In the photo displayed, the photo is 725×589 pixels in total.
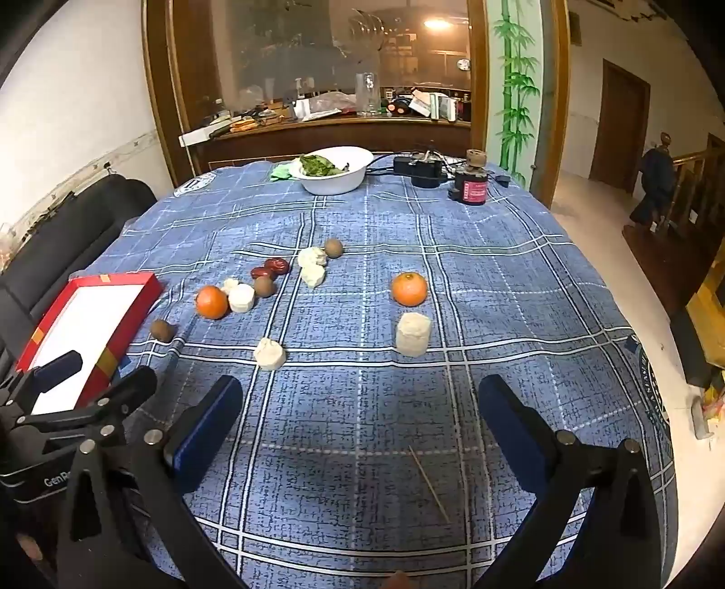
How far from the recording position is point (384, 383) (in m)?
0.20

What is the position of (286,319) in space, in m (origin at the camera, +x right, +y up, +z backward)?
(-0.069, -0.019, -0.259)

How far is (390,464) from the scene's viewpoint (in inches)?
6.15

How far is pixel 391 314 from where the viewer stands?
0.827ft

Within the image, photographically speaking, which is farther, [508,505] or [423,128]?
[423,128]

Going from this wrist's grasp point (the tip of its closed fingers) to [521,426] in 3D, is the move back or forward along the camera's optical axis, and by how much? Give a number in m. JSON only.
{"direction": "back", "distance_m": 0.062}

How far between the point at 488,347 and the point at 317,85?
1.13 m

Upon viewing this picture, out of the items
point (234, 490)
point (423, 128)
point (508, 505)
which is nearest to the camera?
point (508, 505)

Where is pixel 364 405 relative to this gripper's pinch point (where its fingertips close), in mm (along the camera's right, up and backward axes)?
(2, -40, -62)

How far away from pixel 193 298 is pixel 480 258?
344mm

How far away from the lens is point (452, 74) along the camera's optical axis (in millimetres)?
688

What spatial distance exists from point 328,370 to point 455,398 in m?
0.10

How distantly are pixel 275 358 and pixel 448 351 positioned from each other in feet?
0.46

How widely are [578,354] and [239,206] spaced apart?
54.6 cm

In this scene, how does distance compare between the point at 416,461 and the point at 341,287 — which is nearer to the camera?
the point at 416,461

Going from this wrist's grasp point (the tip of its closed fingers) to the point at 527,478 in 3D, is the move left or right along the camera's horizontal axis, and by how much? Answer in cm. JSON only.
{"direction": "right", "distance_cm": 4.8}

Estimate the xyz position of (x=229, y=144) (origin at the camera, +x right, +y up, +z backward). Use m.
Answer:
(-0.512, 0.611, -0.898)

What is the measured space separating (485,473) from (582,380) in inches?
4.58

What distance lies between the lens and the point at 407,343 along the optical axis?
21.1 cm

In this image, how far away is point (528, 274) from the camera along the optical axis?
11.03 inches

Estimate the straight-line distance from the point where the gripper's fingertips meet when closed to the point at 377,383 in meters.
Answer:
0.08

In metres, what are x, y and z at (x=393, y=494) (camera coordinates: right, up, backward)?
(0.021, -0.121, -0.140)

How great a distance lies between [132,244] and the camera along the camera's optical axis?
0.43 m

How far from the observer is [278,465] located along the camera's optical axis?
157 millimetres

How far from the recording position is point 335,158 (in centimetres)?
49.5

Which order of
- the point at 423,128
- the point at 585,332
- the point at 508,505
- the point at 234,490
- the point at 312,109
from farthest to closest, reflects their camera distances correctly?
1. the point at 312,109
2. the point at 423,128
3. the point at 585,332
4. the point at 234,490
5. the point at 508,505

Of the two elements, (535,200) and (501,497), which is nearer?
(501,497)
